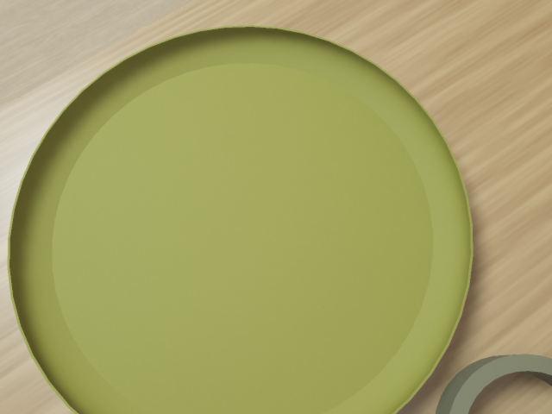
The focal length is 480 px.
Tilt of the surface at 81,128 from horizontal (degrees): 31 degrees
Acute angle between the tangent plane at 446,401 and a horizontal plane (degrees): 90 degrees
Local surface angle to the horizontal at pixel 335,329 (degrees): 0 degrees
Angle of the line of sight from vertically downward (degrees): 18 degrees
